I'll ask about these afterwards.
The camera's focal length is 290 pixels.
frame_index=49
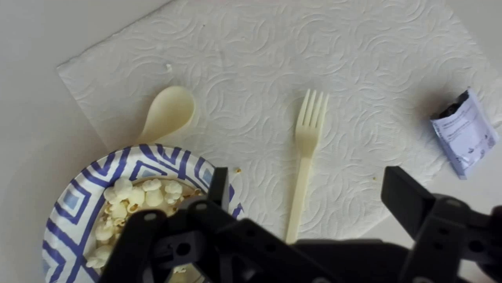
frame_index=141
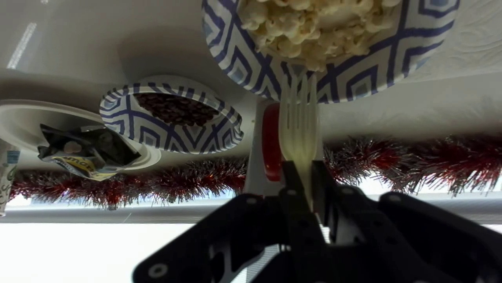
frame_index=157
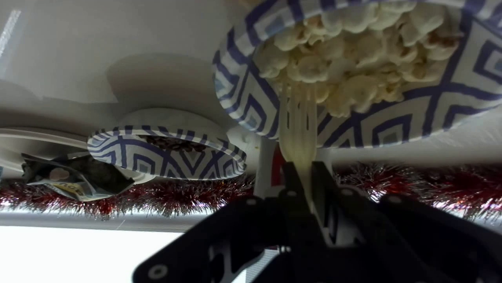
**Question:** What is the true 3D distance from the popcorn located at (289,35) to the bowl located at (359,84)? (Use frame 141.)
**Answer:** 0.069 m.

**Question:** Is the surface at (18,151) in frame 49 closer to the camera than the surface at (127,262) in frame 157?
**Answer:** Yes.

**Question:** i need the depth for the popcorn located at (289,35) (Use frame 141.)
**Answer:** 0.207 m.

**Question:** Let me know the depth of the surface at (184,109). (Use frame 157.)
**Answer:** 0.258 m.

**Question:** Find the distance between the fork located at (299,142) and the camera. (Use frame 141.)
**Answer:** 0.176 m.

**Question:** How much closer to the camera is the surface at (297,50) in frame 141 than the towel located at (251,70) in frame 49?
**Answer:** 0.049 m.

